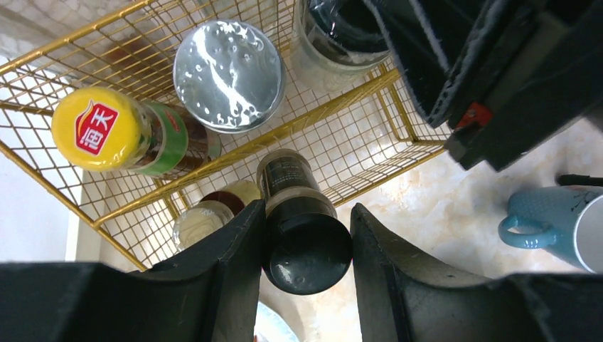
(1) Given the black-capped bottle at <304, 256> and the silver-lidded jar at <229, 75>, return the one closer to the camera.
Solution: The black-capped bottle.
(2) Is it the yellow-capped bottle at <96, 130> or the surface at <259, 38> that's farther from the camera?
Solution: The surface at <259, 38>.
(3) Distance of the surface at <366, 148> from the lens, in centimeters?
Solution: 35.5 cm.
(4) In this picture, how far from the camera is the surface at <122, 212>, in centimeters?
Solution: 18.8 cm.
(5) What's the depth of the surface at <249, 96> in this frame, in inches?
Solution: 6.3 in.
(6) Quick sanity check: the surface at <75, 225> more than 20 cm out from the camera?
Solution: Yes.
